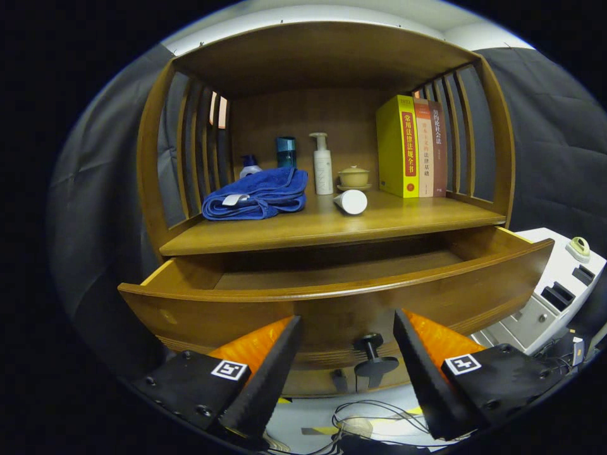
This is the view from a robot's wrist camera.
[request] What depth would a depth sensor at the camera report for the teal cup @ 286,151?
a) 62 mm b) 125 mm c) 504 mm d) 251 mm
[reply] c
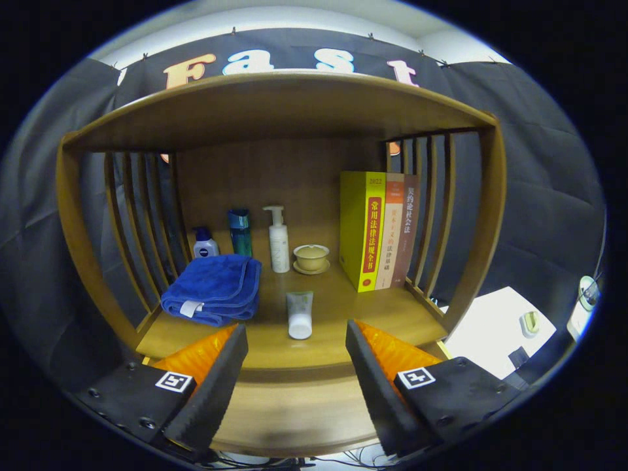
[request] What depth would a depth sensor at the camera report for the small white tube @ 299,314?
a) 175 mm b) 51 mm c) 95 mm d) 323 mm
[reply] d
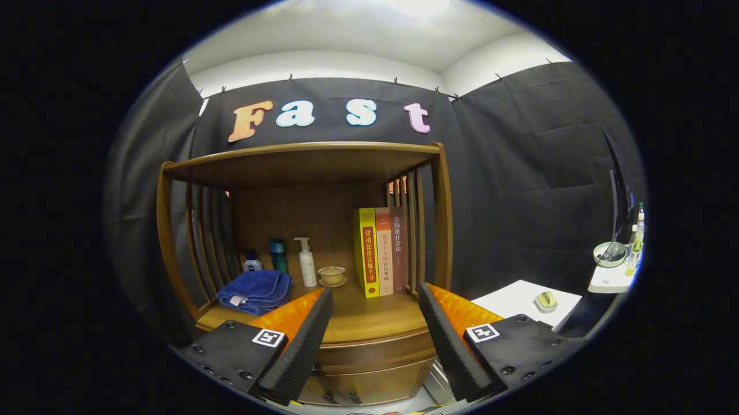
[request] What depth would a depth sensor at the camera report for the folded blue towel @ 255,291?
a) 180 mm b) 89 mm c) 362 mm
[reply] c
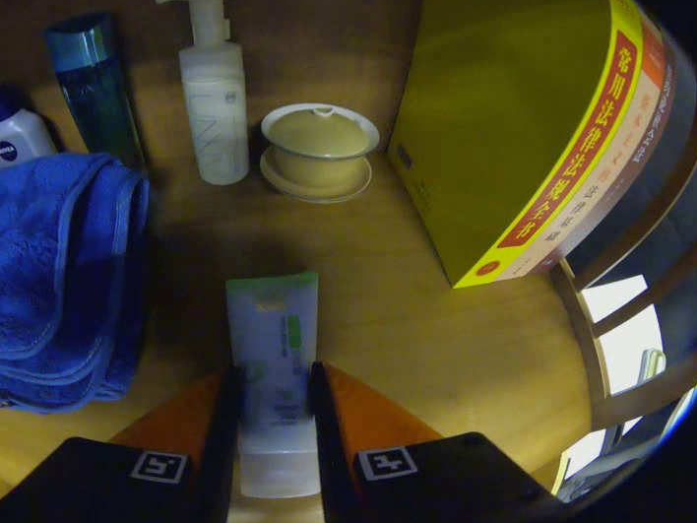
[request] What depth would a depth sensor at the camera report for the wooden countertop @ 425,341?
a) 79 mm b) 314 mm c) 198 mm d) 125 mm
[reply] c
